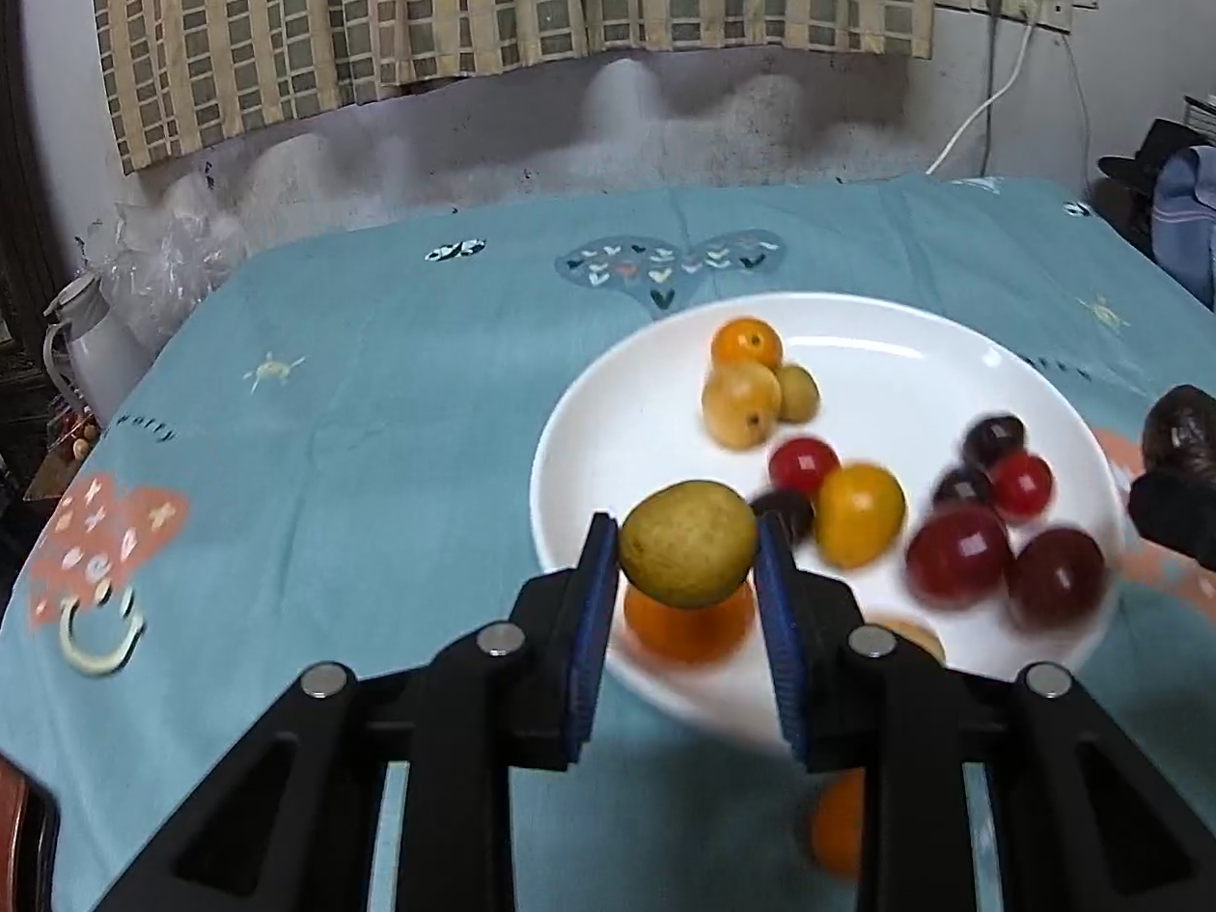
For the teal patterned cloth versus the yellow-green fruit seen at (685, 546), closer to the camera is the yellow-green fruit.
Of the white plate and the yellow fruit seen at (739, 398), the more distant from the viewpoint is the white plate.
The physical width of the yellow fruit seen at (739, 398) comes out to 3.5 centimetres.
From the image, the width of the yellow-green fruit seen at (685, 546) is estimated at 2.6 centimetres.
